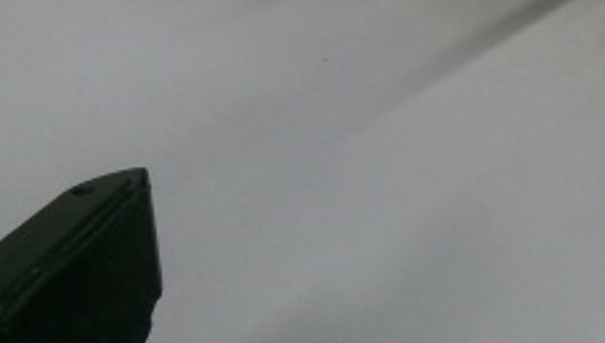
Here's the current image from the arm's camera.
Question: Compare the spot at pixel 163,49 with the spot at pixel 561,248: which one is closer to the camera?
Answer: Closer: the spot at pixel 561,248

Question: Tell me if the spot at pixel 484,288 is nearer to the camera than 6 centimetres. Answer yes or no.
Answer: No.

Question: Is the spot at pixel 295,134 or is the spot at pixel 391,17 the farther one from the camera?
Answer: I think the spot at pixel 391,17.

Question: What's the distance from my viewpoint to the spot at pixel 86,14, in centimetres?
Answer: Its depth is about 21.3 centimetres.

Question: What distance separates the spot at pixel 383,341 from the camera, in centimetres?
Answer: About 14.0 centimetres from the camera.

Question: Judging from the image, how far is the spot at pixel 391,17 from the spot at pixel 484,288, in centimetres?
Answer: It's about 11.5 centimetres.

